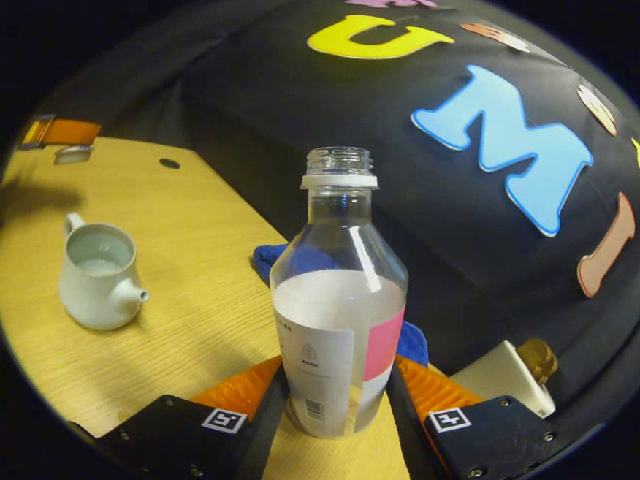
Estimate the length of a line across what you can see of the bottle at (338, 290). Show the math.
Real span: about 5.1 cm
Edges: (272, 299), (406, 282)
Span in the image = sqrt((406 - 272)^2 + (299 - 282)^2) = 135 px
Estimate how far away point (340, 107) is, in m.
0.34
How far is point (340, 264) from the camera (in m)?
0.08
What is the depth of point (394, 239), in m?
0.38
